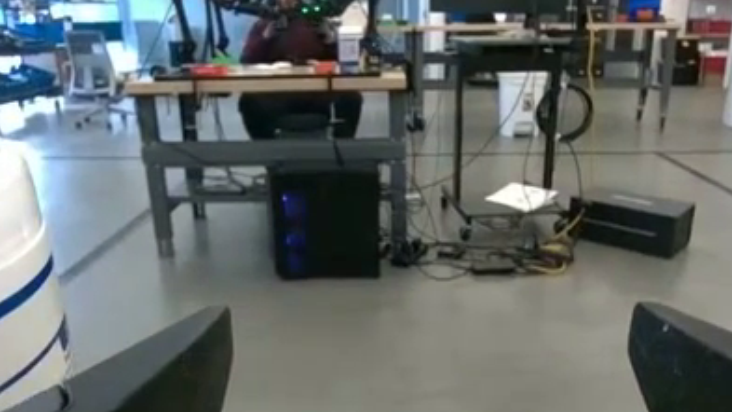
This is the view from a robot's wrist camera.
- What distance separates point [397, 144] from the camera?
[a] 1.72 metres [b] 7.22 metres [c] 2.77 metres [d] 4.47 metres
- c
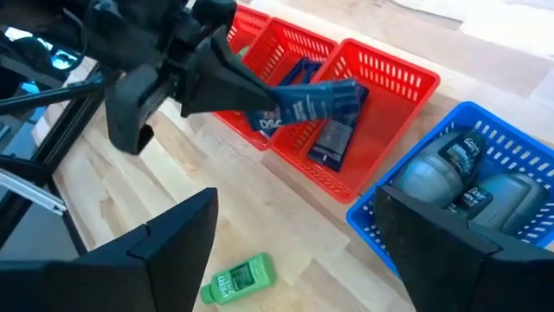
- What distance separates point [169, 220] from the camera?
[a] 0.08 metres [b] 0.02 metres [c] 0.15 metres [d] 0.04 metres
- a
